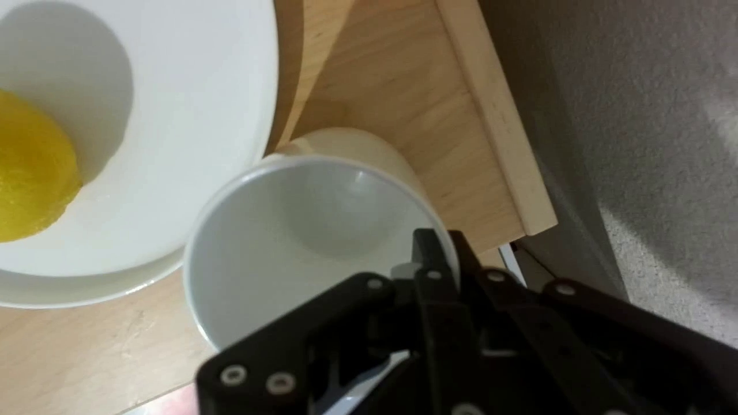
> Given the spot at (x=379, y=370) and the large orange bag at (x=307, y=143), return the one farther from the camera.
No large orange bag in view, so I can't say.
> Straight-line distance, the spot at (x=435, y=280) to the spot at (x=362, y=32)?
That's roughly 13.6 cm.
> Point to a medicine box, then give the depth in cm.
The camera can't see the medicine box from here.
